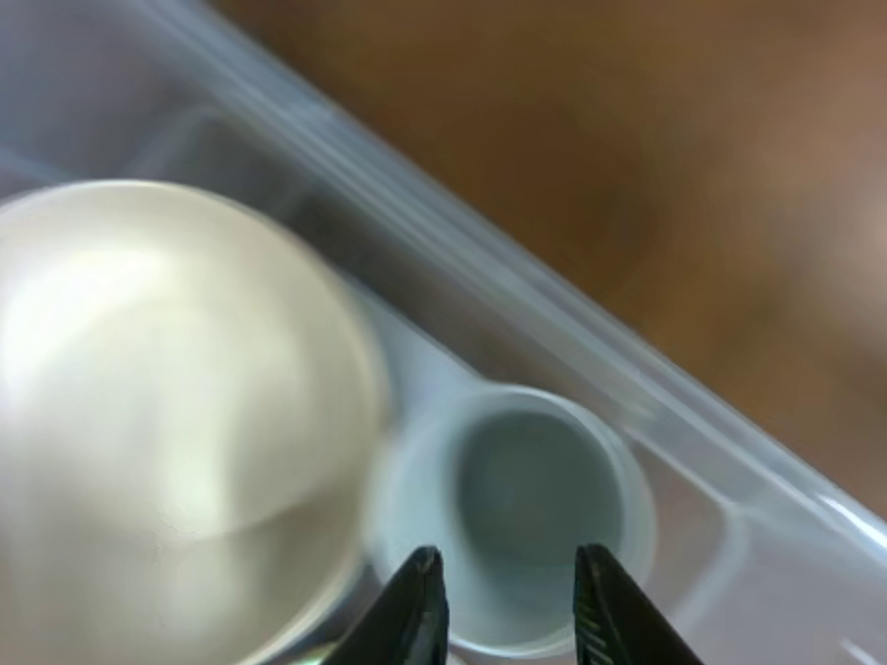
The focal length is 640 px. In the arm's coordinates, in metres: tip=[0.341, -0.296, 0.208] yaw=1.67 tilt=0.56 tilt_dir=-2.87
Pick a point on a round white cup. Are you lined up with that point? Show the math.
Round white cup: pixel (511, 483)
Going straight down, the gripper lands at: (560, 469)
Offset right in the picture ≈ -0.023 m
Offset up in the picture ≈ -0.007 m
Picture right, in the arm's axes = (cos(yaw), sin(yaw)) = (cos(1.67), sin(1.67)) = (-0.099, 0.995)
Picture up, in the arm's axes = (-sin(yaw), cos(yaw)) = (-0.995, -0.099)
Move = offset right × picture right + offset up × picture up = -0.023 × (-0.099, 0.995) + (-0.007) × (-0.995, -0.099) = (0.009, -0.022) m
Goal = tip + move = (0.341, -0.296) + (0.009, -0.022) = (0.350, -0.318) m
Distance to move = √(0.009² + (-0.022)²) = 0.024 m
Lined up (within 0.02 m)? 0.024 ≥ 0.02, so no
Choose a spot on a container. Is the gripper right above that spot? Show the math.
Container: pixel (50, 91)
Going straight down, the gripper lands at: (560, 469)
Offset right in the picture ≈ -0.278 m
Offset up in the picture ≈ 0.199 m
Picture right, in the arm's axes = (cos(yaw), sin(yaw)) = (cos(1.67), sin(1.67)) = (-0.099, 0.995)
Picture up, in the arm's axes = (-sin(yaw), cos(yaw)) = (-0.995, -0.099)
Move = offset right × picture right + offset up × picture up = -0.278 × (-0.099, 0.995) + 0.199 × (-0.995, -0.099) = (-0.170, -0.296) m
Goal = tip + move = (0.341, -0.296) + (-0.170, -0.296) = (0.171, -0.592) m
Distance to move = √((-0.170)² + (-0.296)²) = 0.341 m
Lined up (within 0.02 m)? 0.341 ≥ 0.02, so no
